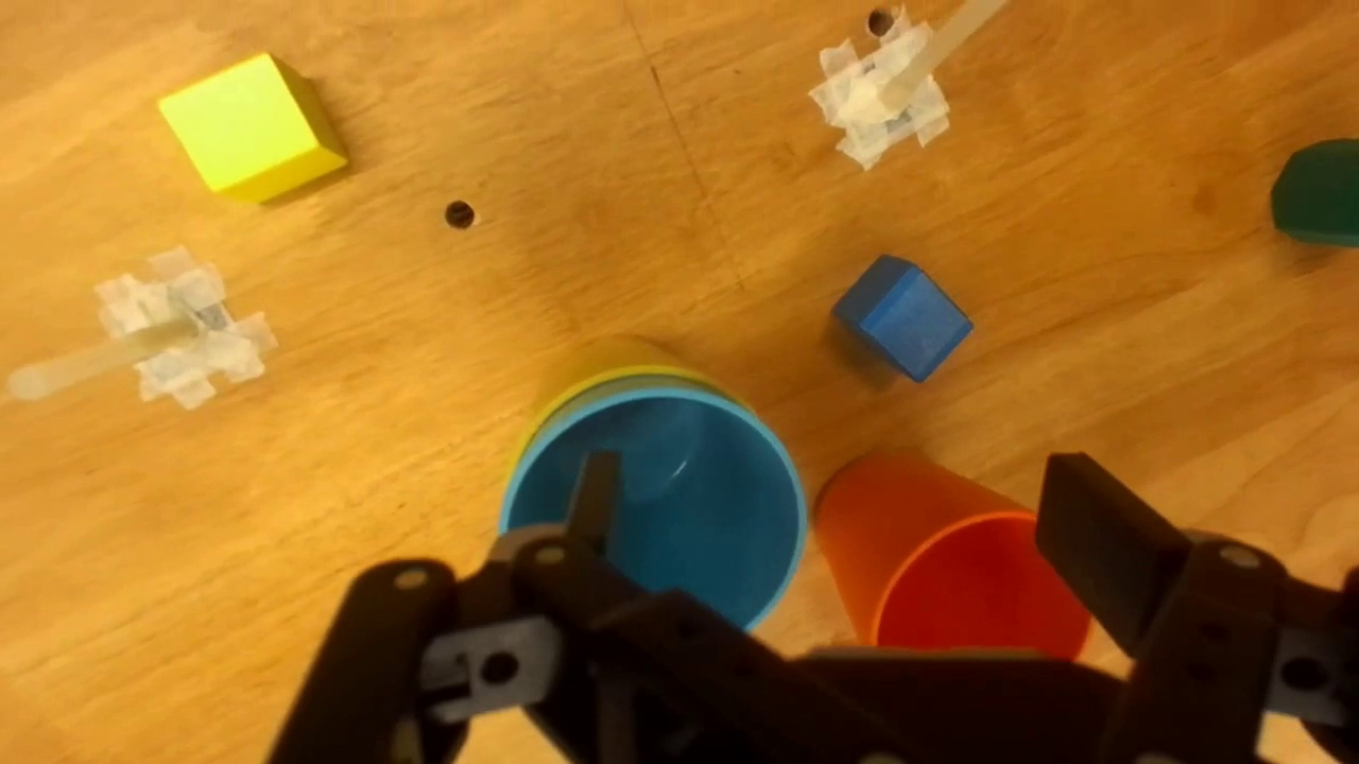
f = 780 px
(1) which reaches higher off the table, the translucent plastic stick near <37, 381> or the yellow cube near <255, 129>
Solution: the translucent plastic stick
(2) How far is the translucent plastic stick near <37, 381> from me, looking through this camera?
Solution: 169 mm
